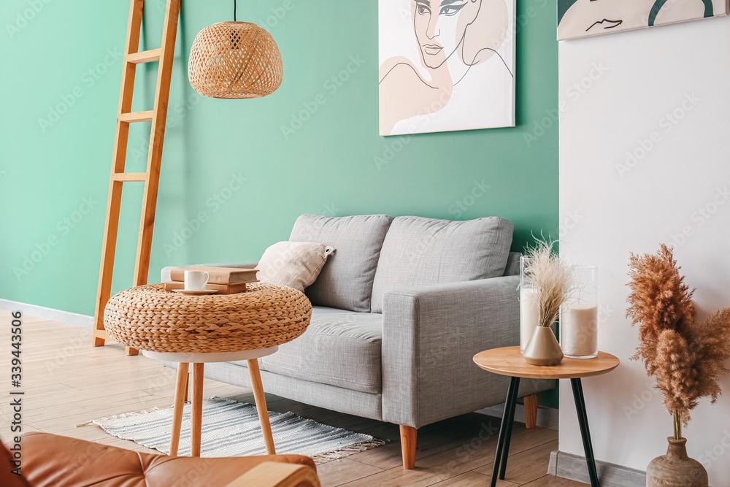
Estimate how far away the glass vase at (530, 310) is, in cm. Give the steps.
Edge pixels: (523, 255), (522, 353)
Physical size ≈ 30.3 cm
Size in the image = √((523 - 522)² + (353 - 255)²) = 98 px
Focal length ≈ 720 px
Depth = focal length × physical size / size in the image = 720 × 30.3 / 98 = 222.6 cm
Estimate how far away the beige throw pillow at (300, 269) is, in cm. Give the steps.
Edge pixels: (256, 276), (335, 248)
Physical size ≈ 39.4 cm
Size in the image = √((335 - 256)² + (276 - 248)²) = 84 px
Depth = focal length × physical size / size in the image = 720 × 39.4 / 84 = 337.7 cm
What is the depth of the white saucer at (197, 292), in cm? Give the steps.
Edge pixels: (172, 292), (218, 292)
Physical size ≈ 12.4 cm
Size in the image = 218 - 172 = 46 px
Depth = focal length × physical size / size in the image = 720 × 12.4 / 46 = 194.1 cm
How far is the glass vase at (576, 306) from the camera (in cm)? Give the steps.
Edge pixels: (578, 266), (578, 358)
Physical size ≈ 27.8 cm
Size in the image = 358 - 266 = 92 px
Depth = focal length × physical size / size in the image = 720 × 27.8 / 92 = 217.6 cm
